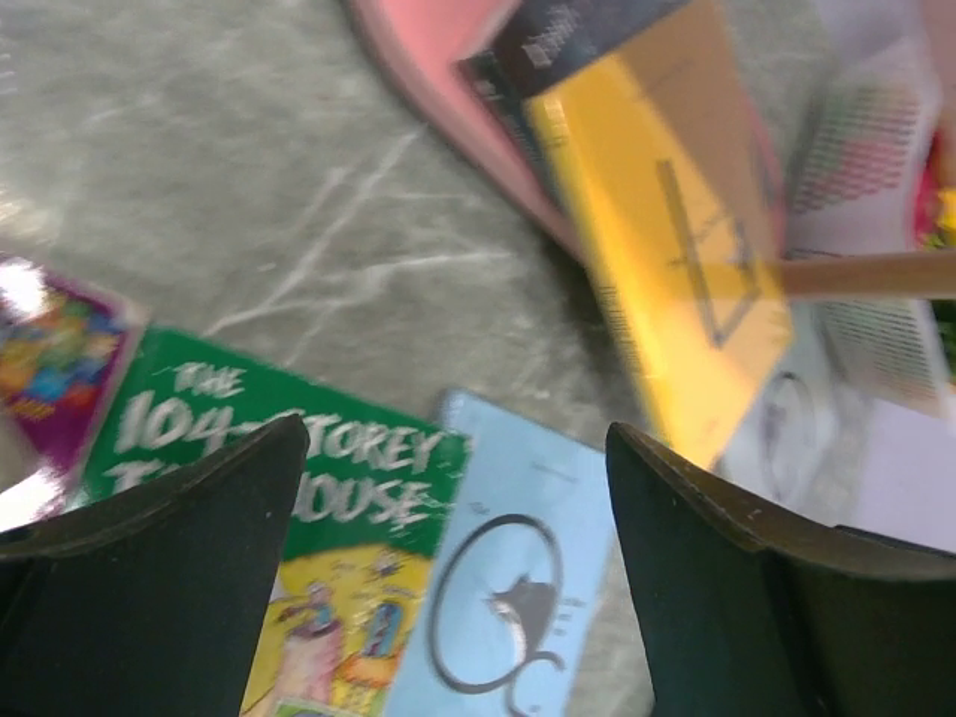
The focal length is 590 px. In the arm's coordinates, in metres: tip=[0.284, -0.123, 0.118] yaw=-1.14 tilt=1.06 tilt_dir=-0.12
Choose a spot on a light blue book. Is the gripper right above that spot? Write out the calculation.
Light blue book: pixel (496, 643)
Going straight down, the gripper lands at: (308, 403)
Error right in the picture ≈ 0.109 m
Error up in the picture ≈ -0.131 m
Picture right, in the arm's axes = (cos(yaw), sin(yaw)) = (cos(-1.14), sin(-1.14)) = (0.418, -0.909)
Picture up, in the arm's axes = (-sin(yaw), cos(yaw)) = (0.909, 0.418)
Move = error right × picture right + error up × picture up = 0.109 × (0.418, -0.909) + (-0.131) × (0.909, 0.418) = (-0.074, -0.154) m
Goal = tip + move = (0.284, -0.123) + (-0.074, -0.154) = (0.210, -0.277) m
Length of the move = √((-0.074)² + (-0.154)²) = 0.171 m
Lined up (within 0.02 m)? 0.171 ≥ 0.02, so no
